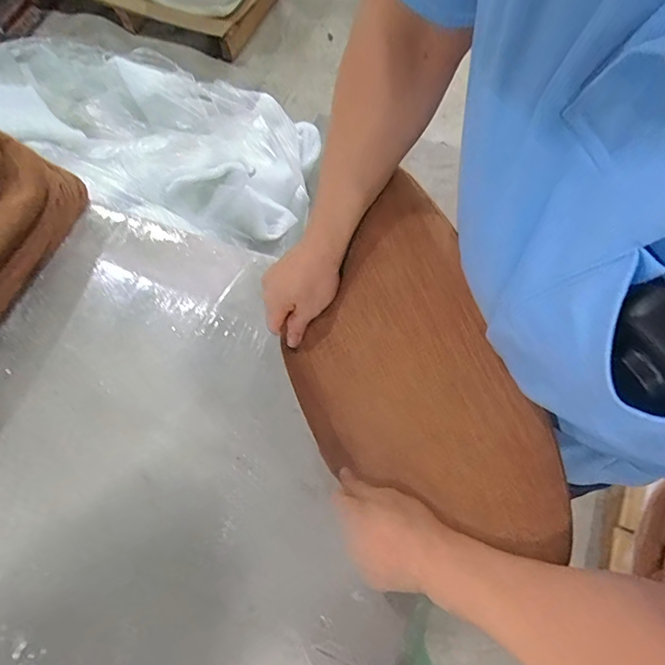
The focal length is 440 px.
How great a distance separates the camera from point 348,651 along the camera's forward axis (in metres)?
0.457

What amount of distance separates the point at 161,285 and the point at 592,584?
0.577 metres

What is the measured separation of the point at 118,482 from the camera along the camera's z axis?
20.61 inches

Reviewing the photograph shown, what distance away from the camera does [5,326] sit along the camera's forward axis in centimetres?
59.3

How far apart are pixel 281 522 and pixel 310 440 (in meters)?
0.098

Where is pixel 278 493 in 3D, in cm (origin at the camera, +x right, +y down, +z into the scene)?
(-6.3, 19.0, 52.0)

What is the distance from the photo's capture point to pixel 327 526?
0.504 metres

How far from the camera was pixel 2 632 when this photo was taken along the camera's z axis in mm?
463

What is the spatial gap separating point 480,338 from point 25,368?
0.557 meters

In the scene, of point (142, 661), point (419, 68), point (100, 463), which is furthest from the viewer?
point (100, 463)

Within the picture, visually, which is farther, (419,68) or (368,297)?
(368,297)

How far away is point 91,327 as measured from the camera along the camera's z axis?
1.917 ft

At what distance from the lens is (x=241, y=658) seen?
1.502 feet

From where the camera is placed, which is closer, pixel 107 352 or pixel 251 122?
pixel 107 352

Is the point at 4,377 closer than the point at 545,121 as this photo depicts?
No

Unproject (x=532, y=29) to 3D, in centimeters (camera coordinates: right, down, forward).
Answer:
(9.4, -14.2, 20.5)

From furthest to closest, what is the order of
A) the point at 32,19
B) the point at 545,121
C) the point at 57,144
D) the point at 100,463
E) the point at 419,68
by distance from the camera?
the point at 32,19 → the point at 57,144 → the point at 100,463 → the point at 419,68 → the point at 545,121

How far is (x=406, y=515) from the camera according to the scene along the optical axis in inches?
16.49

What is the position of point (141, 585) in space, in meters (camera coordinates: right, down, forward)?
(-0.211, 0.279, 0.483)

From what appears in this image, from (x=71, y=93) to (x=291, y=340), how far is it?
1388 mm

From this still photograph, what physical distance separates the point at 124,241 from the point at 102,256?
0.043 meters

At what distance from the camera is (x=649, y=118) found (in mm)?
168

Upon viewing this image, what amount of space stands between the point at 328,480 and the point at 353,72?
422 millimetres
